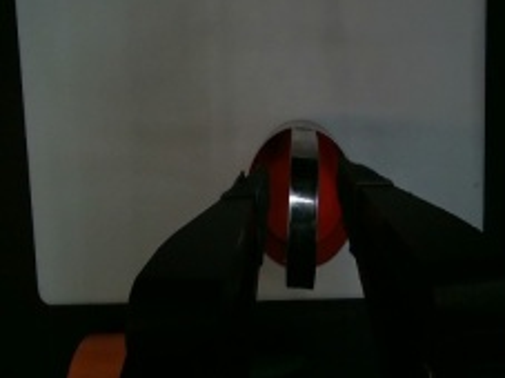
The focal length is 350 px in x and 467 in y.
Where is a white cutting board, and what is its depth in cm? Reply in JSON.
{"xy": [176, 10], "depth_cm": 20.1}
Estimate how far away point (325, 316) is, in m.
0.212
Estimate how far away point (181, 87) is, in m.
0.203
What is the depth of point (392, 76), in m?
0.198
